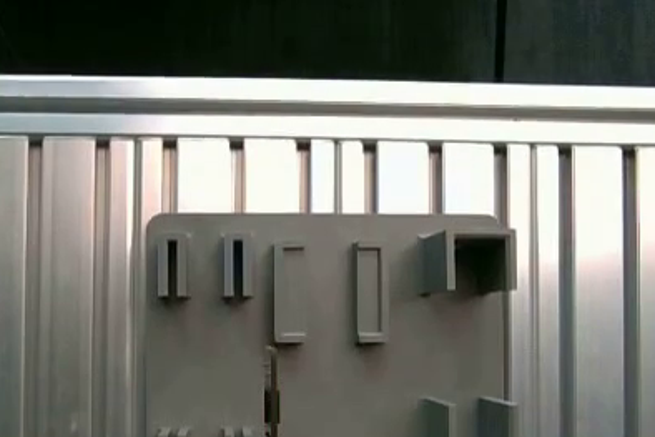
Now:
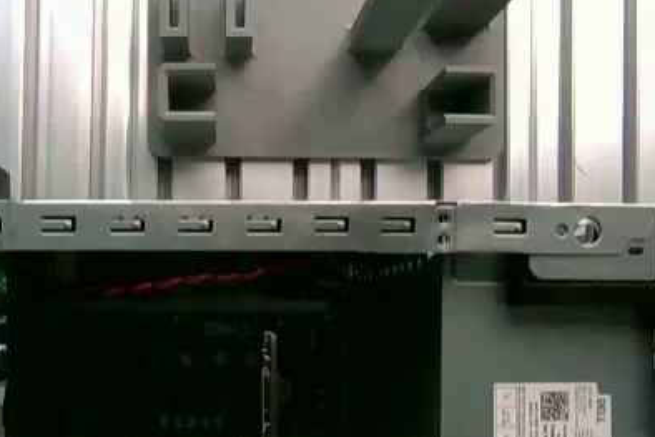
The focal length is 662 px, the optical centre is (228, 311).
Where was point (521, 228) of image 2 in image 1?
out of view
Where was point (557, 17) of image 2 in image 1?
[560, 436]
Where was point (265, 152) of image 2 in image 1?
out of view
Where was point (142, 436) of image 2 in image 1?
out of view
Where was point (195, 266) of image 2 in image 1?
out of view
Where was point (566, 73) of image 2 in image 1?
out of view
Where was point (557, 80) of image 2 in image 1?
out of view
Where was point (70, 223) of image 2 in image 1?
out of view
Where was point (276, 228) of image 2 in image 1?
out of view
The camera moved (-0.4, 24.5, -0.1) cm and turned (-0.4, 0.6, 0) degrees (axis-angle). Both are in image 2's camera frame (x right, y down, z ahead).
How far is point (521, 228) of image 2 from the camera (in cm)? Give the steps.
Same point in image 1: out of view, so can't triangulate
Depth: about 21.7 cm
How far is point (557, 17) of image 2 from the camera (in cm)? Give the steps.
Same point in image 1: (560, 436)
Lens distortion: small
Without the rotation = (560, 436) rotated by (0.4, -0.6, 0) degrees = (551, 431)
Shift in y = 431 - 17 = 414 px
Pixels from centre = 431 - 311 = 120 px
Depth = (focal length * move down - pixels from centre * move ahead) / shift = (662 * 24.5 - 120 * (-0.1)) / 414 = (16219 - (-12)) / 414 = 16231 / 414 = 39.2 cm
